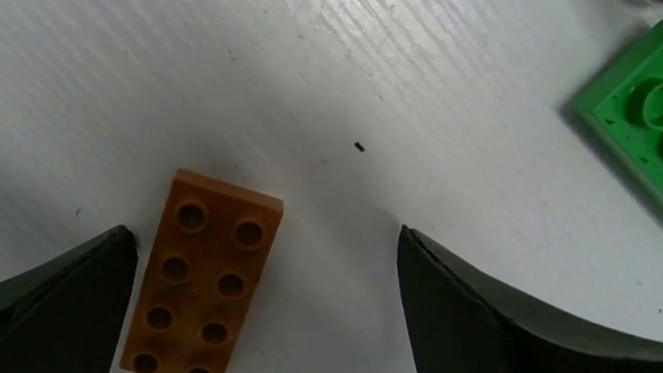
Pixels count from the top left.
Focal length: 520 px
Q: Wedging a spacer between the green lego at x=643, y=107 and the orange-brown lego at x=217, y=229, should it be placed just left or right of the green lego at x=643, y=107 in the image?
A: left
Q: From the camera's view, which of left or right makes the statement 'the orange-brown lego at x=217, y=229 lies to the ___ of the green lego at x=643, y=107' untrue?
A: right
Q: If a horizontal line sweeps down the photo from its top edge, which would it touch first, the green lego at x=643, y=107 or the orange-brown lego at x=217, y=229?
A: the green lego
